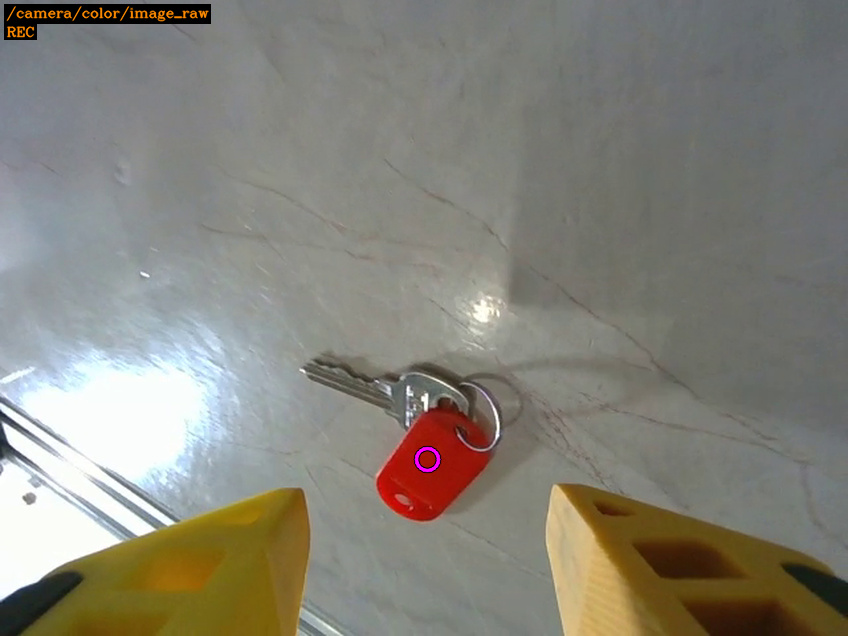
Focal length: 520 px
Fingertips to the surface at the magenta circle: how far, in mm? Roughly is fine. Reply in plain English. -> It's 48mm.
